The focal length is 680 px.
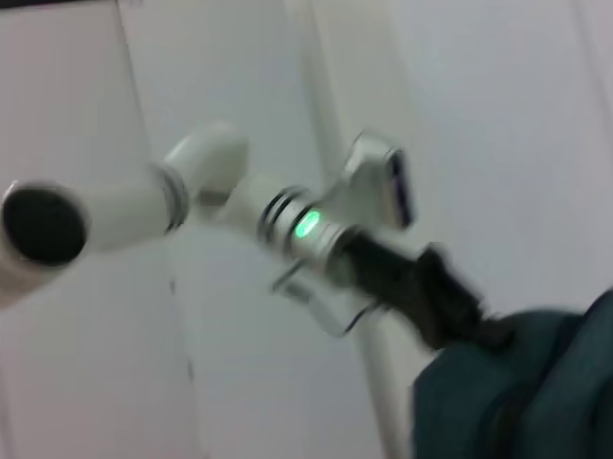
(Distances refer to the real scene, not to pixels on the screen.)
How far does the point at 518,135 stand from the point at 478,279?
237 mm

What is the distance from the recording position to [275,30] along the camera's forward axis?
1.469m

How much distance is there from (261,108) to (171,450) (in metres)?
0.734

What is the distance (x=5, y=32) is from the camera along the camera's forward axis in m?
1.454

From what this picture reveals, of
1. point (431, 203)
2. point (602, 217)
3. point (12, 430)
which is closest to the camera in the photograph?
point (602, 217)

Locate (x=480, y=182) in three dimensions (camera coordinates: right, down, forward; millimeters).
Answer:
(236, -63, 926)

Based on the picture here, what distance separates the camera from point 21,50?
1451mm

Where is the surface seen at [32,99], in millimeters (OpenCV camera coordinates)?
(-569, -270, 1443)

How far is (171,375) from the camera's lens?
1.416 meters

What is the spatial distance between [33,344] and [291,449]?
569 millimetres

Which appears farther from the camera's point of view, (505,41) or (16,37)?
(16,37)

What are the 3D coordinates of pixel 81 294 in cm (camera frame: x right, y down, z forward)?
(-46.5, 13.5, 142.5)

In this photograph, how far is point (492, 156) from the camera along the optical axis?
2.919 feet

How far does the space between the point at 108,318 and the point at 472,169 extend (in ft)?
2.775

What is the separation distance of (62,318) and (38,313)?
0.159 ft

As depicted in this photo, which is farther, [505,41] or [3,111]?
[3,111]

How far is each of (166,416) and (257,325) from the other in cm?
26.2

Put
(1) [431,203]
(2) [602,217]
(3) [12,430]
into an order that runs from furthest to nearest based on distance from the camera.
(3) [12,430]
(1) [431,203]
(2) [602,217]

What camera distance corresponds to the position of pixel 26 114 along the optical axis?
4.726ft

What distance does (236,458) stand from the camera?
1.395 meters

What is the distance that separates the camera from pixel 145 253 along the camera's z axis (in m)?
1.437

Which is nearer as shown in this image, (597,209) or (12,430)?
(597,209)

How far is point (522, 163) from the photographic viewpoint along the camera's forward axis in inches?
32.92
